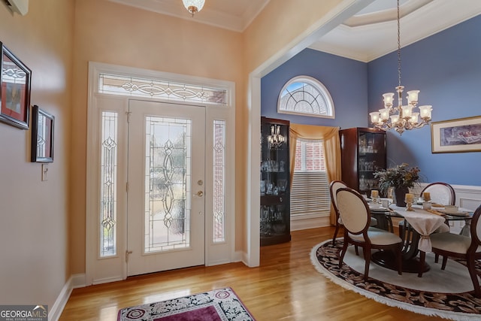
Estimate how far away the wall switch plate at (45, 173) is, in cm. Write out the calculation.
Endpoints: (45, 163), (44, 181)
True span ≈ 13.6 cm
Span in pixels = √((45 - 44)² + (181 - 163)²) = 18 px
Focal length ≈ 230 px
Depth = focal length · true span / span in pixels = 230 · 13.6 / 18 = 173.8 cm
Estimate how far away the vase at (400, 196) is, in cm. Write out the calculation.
Endpoints: (401, 186), (401, 206)
True span ≈ 28.6 cm
Span in pixels = 206 - 186 = 20 px
Depth = focal length · true span / span in pixels = 230 · 28.6 / 20 = 328.9 cm
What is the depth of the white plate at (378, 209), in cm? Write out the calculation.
Endpoints: (369, 208), (389, 209)
True span ≈ 26.2 cm
Span in pixels = √((389 - 369)² + (209 - 208)²) = 20 px
Depth = focal length · true span / span in pixels = 230 · 26.2 / 20 = 301.3 cm
